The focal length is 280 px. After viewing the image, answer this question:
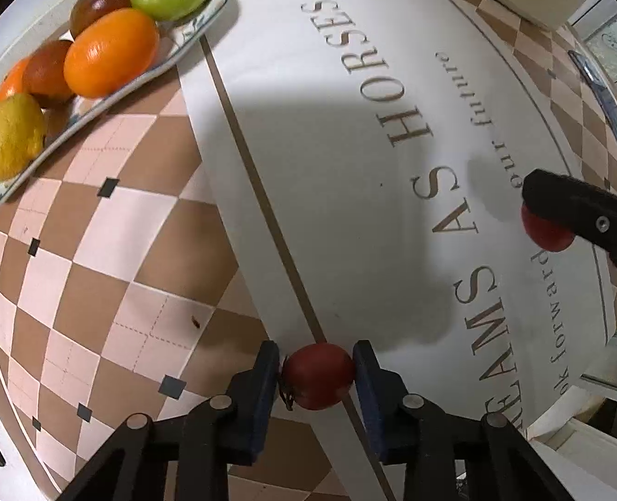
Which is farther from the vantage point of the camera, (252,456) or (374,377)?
(374,377)

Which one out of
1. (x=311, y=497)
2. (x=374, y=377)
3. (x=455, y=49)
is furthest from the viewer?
(x=455, y=49)

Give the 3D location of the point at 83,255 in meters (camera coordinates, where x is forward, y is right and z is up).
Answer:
(0.131, -0.135, 0.001)

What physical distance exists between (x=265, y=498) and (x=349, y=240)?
15.9 cm

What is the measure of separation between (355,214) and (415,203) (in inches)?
1.30

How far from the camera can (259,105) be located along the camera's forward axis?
142 millimetres

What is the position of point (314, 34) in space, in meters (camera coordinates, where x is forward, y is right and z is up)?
(0.149, 0.003, 0.146)

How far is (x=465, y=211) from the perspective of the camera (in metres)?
0.14

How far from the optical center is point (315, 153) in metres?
0.14

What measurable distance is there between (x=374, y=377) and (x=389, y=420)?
0.067ft

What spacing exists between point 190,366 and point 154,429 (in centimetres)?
6.9

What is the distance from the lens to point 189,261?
13.2 cm

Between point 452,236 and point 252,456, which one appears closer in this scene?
point 252,456

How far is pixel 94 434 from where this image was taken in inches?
4.65

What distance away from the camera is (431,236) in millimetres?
136

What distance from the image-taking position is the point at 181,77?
14.4 centimetres

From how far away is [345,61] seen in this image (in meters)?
0.15
